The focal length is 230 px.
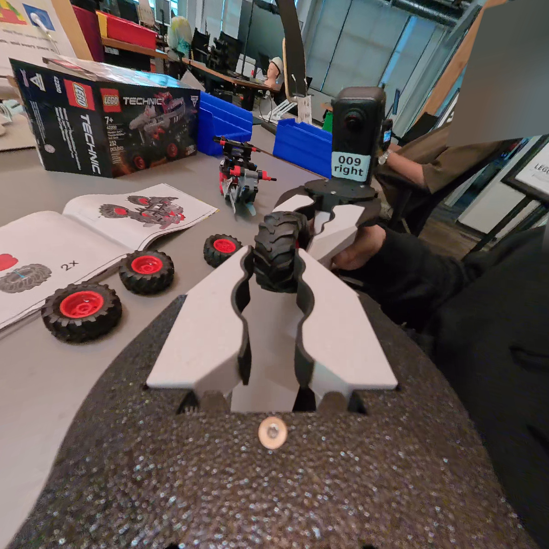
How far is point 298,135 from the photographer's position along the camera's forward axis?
0.74m

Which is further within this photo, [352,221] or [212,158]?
[212,158]

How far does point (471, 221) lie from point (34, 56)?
449.4cm

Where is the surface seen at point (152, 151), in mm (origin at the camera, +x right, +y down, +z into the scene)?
(-249, -250, 470)

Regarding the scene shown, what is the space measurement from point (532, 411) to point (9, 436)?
1.270ft

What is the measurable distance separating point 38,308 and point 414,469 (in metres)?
0.30

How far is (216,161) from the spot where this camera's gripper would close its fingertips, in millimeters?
568

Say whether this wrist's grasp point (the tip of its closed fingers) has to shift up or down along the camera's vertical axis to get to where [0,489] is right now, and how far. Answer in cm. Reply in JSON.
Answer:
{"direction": "down", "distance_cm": 14.3}

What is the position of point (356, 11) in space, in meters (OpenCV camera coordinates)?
(1.781, -5.669, 4.972)

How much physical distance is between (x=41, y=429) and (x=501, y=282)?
1.479 ft

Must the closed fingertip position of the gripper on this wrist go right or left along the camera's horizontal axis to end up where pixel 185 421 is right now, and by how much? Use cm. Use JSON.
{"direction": "left", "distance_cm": 2.0}

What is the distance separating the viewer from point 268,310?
0.970ft

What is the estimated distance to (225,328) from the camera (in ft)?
0.26

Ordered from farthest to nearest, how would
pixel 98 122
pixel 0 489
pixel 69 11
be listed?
pixel 69 11 > pixel 98 122 > pixel 0 489

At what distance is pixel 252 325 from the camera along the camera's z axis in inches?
10.69

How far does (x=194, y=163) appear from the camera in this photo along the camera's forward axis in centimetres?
56.5

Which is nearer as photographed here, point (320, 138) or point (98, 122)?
point (98, 122)

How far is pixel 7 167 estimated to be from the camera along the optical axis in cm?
35.3

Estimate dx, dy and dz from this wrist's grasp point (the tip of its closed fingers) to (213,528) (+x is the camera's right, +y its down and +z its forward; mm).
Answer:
(-10, 56, -115)

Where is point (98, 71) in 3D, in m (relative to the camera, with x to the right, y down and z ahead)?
(-0.276, -0.318, 0.361)

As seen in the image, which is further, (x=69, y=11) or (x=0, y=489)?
(x=69, y=11)

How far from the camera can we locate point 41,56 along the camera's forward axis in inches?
14.06

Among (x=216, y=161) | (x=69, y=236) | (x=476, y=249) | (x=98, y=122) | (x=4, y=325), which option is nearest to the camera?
(x=4, y=325)

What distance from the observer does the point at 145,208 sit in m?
0.37

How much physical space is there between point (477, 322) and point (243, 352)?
30.9 cm

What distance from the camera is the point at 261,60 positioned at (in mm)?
3885

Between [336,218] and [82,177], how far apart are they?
0.44 m
